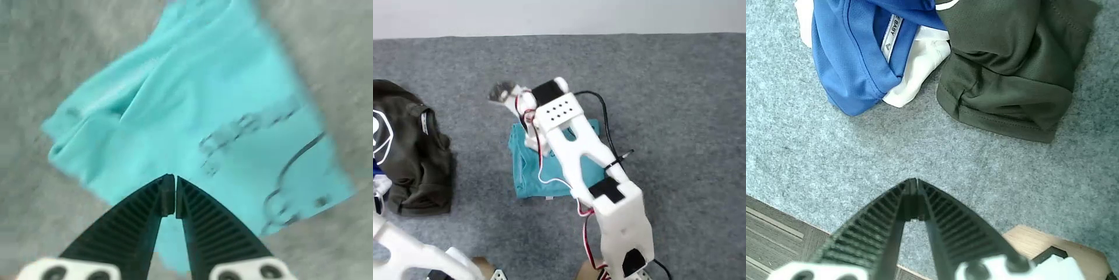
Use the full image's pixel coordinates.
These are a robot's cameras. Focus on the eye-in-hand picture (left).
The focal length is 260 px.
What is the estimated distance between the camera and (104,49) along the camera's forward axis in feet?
0.530

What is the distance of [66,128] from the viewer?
181 millimetres

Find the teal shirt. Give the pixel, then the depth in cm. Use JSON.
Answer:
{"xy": [192, 105], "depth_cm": 17.4}

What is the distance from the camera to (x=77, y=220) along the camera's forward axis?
0.215 metres

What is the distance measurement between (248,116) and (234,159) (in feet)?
0.109

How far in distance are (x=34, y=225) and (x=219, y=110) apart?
17.7cm

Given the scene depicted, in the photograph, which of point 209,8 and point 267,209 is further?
point 267,209

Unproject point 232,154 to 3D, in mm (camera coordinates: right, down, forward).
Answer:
(29, 10, 188)

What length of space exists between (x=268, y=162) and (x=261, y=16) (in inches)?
3.81

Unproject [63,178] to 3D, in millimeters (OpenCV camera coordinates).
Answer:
(-96, 29, 198)

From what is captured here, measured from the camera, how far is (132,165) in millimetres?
191

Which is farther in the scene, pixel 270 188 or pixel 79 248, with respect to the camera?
pixel 270 188

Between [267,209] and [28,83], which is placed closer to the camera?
[28,83]

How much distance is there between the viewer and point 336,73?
6.66 inches

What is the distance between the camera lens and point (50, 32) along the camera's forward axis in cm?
15.7

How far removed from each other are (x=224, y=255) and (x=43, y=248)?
207mm

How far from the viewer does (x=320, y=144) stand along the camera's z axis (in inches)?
7.32

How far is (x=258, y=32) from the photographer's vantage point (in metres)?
0.158
